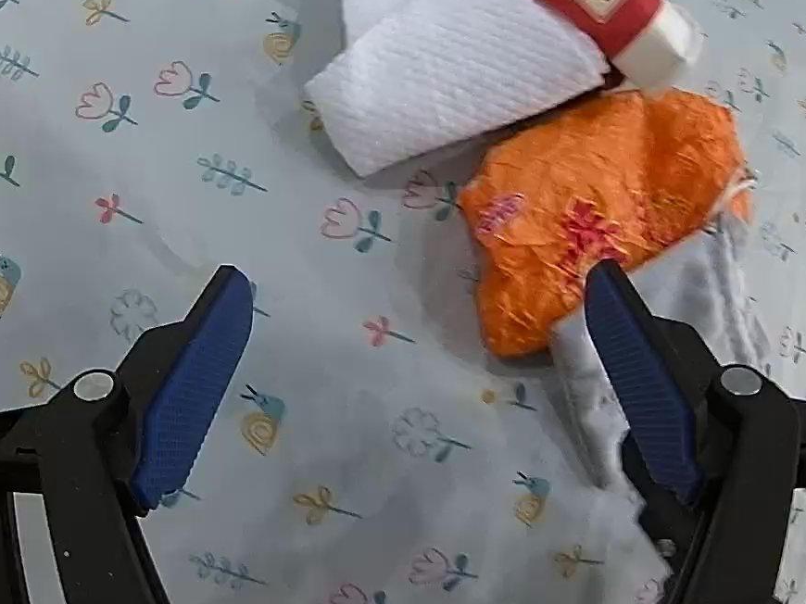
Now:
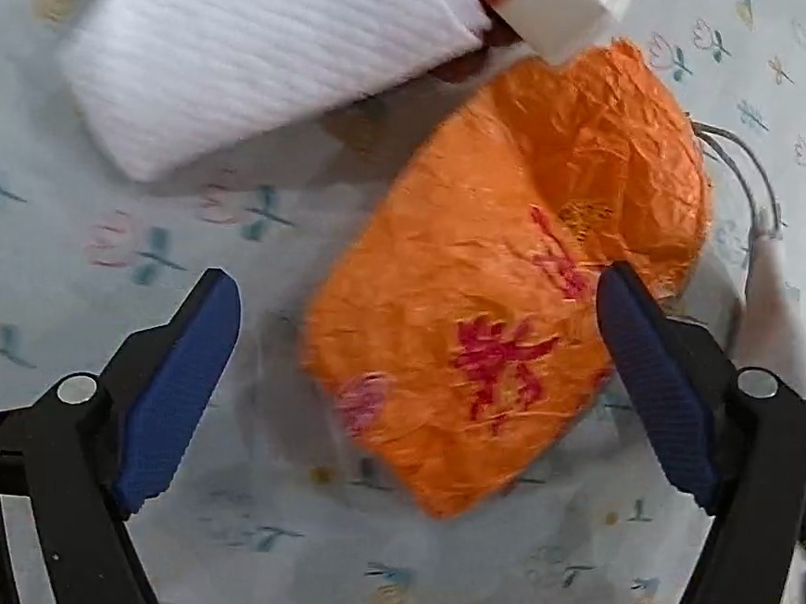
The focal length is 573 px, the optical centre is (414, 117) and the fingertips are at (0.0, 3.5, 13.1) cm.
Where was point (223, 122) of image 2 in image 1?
[434, 133]
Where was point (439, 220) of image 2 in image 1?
[562, 209]
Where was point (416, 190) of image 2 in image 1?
[544, 186]
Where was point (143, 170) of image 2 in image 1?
[369, 168]
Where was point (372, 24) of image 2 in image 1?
[536, 69]
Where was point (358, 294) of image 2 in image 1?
[509, 263]
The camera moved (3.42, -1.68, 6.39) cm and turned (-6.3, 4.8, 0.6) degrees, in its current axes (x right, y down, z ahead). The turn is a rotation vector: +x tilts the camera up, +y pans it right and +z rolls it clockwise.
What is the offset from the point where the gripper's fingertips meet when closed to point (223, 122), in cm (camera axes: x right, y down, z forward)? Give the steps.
Match in image 1: (434, 133)
Lens distortion: small
With the camera's turn undone = (434, 133) rotated by (6.3, -4.8, -0.6) degrees = (386, 70)
Parallax in x = 386 − 223 = 163 px
Pixels from centre = 386 − 414 = -28 px
Depth = (focal length × move right − pixels from centre × move ahead) ÷ parallax = (573 × 3.42 − (-28) × 6.39) ÷ 163 = (1959.66 − (-178.92)) ÷ 163 = 2138.58 ÷ 163 = 13.1 cm
Right of the camera = (x − centre x) × depth ÷ focal length = (223 − 414) × 13.1 ÷ 573 = -4.4 cm
Down from the camera = (y − centre y) × depth ÷ focal length = (122 − 117) × 13.1 ÷ 573 = 0.1 cm
From the fingertips = (right, down, depth) − fingertips = (-4.4, 0.1, 13.1) − (0.0, 3.5, 13.1) = (-4.4, -3.4, 0.0) cm
Between the fingers? no
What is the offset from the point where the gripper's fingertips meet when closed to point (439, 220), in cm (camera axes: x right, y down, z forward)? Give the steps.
Match in image 1: (562, 209)
Lens distortion: too large to triangulate
Depth ≈ 12.9 cm
Right of the camera = (x − centre x) × depth ÷ focal length = (439 − 414) × 12.9 ÷ 573 = 0.6 cm
Down from the camera = (y − centre y) × depth ÷ focal length = (220 − 117) × 12.9 ÷ 573 = 2.3 cm
From the fingertips = (right, down, depth) − fingertips = (0.6, 2.3, 12.9) − (0.0, 3.5, 13.1) = (0.6, -1.2, -0.2) cm
Between the fingers? maybe
